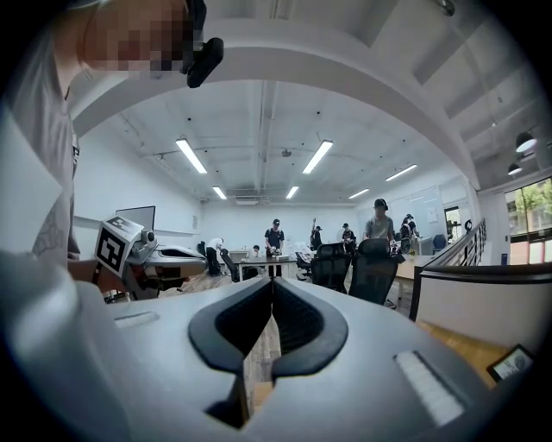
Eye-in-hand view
Work out which of the spot at pixel column 254, row 208 and the spot at pixel column 180, row 186 is closer to the camera.
the spot at pixel column 180, row 186
How much distance separates the camera from the spot at pixel column 242, row 118? [feet]
7.4 ft
The spot at pixel column 210, row 188 — depth? [feet]
16.7 ft
